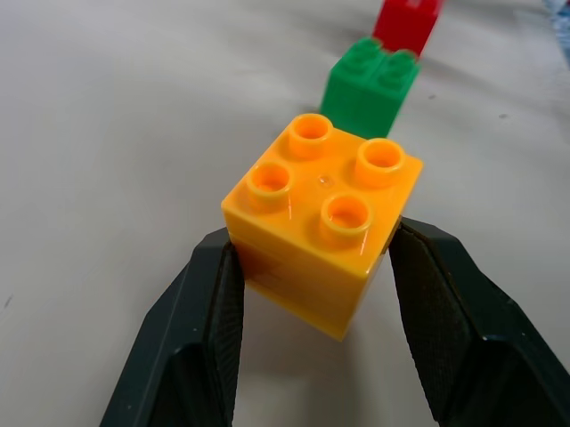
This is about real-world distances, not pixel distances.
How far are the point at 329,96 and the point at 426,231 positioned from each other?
0.072 meters

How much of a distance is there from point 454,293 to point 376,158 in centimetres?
3.6

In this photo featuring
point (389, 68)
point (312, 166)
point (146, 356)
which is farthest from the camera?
point (389, 68)

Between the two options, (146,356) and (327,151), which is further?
(327,151)

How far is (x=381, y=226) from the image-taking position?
0.074 metres

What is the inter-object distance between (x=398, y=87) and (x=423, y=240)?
0.068 m

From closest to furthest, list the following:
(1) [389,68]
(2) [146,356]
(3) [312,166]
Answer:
(2) [146,356]
(3) [312,166]
(1) [389,68]

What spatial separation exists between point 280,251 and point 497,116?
17.4 centimetres

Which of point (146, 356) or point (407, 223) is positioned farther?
point (407, 223)

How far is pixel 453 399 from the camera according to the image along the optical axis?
0.214ft

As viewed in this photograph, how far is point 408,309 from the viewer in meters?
0.087

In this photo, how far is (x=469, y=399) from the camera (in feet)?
0.207

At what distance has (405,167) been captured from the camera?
8.5 centimetres

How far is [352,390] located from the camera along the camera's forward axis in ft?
0.293

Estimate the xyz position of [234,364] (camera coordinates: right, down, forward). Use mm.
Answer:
(-11, 33, 78)

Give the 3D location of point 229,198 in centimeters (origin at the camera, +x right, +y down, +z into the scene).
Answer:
(-1.3, -0.4, 7.9)

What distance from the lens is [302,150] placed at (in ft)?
0.279

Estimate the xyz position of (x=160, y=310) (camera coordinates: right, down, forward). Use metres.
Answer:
(-0.024, 0.018, 0.067)

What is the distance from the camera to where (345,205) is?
0.244 feet

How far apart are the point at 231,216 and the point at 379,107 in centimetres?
8.0

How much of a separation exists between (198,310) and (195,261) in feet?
0.058

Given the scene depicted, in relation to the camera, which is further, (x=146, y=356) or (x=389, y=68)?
(x=389, y=68)

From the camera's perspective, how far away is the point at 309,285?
0.081m
